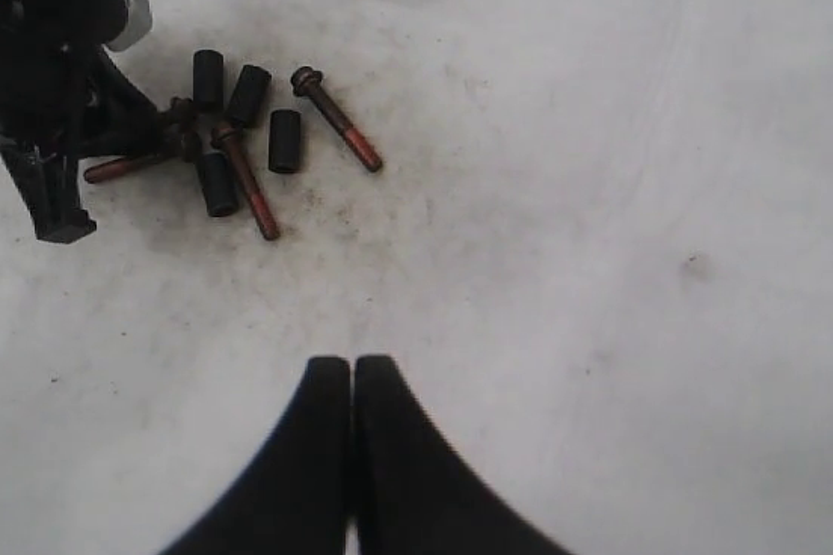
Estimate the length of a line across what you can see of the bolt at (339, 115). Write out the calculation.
Actual span ≈ 7.2 cm
Opposite edges: (296, 71), (382, 160)
Apparent span = √((382 - 296)² + (160 - 71)²) = 124 px
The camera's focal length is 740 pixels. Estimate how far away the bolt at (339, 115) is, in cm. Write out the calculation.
Distance from the camera = focal length × actual span / apparent span = 740 × 7.2 / 124 = 43.0 cm
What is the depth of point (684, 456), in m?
0.346
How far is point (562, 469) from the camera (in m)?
0.355
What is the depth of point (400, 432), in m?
0.090
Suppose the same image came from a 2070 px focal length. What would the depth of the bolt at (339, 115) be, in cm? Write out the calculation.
Distance from the camera = focal length × actual span / apparent span = 2070 × 7.2 / 124 = 120.2 cm
